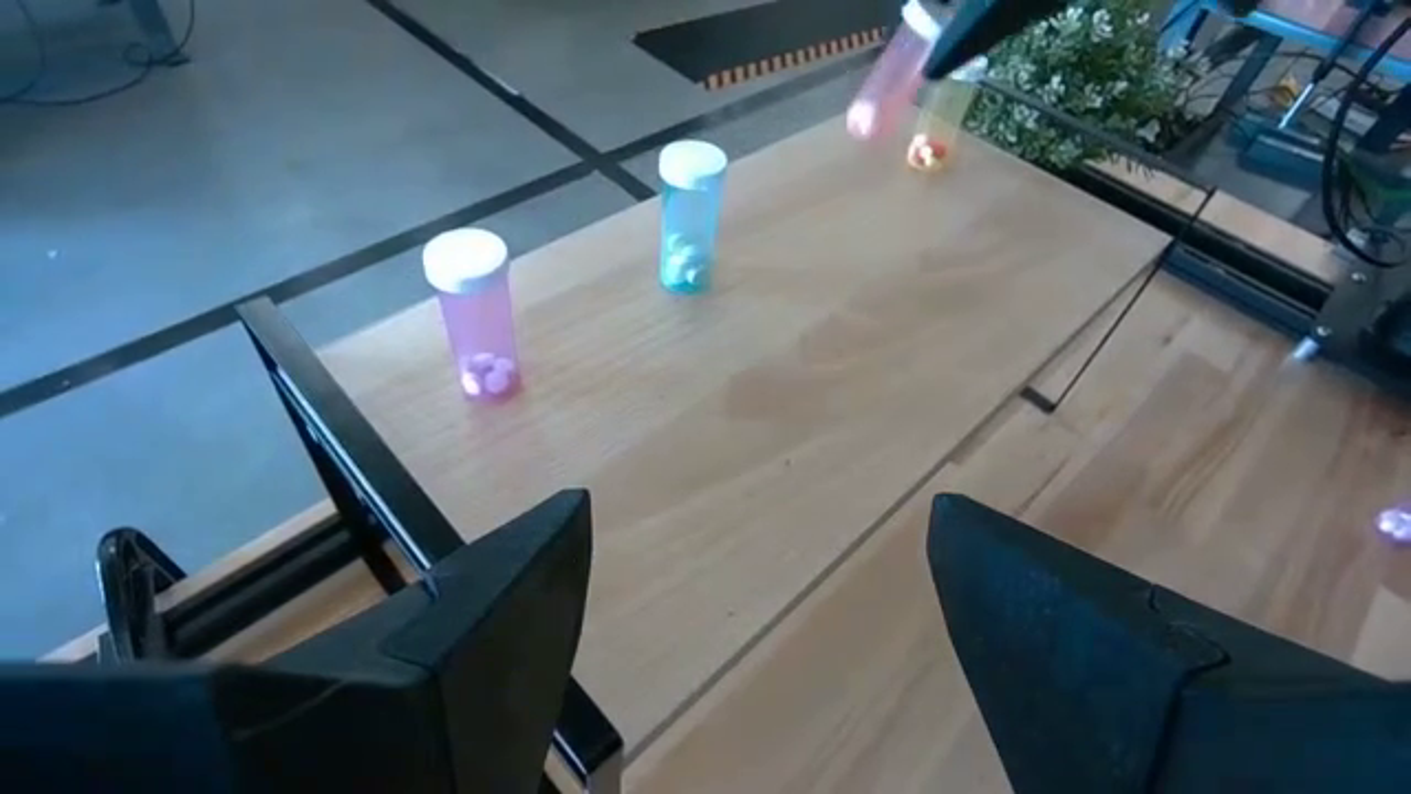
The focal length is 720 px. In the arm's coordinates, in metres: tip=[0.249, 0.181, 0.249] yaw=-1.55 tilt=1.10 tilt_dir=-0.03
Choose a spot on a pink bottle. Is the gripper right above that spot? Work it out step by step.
Pink bottle: at (477, 309)
Going straight down, the gripper lands at: (709, 758)
Error right in the image ~ -0.082 m
Error up in the image ~ 0.124 m
Image right, in the arm's axes = (cos(yaw), sin(yaw)) = (cos(-1.55), sin(-1.55)) = (0.021, -1.000)
Image up, in the arm's axes = (-sin(yaw), cos(yaw)) = (1.000, 0.021)
Move = error right * image right + error up * image up = -0.082 * (0.021, -1.000) + 0.124 * (1.000, 0.021) = (0.122, 0.085) m
New position = tip + move = (0.249, 0.181) + (0.122, 0.085) = (0.371, 0.266) m
Length of the move = sqrt(0.122**2 + 0.085**2) = 0.149 m
Lined up (within 0.02 m)? 0.149 >= 0.02, so no
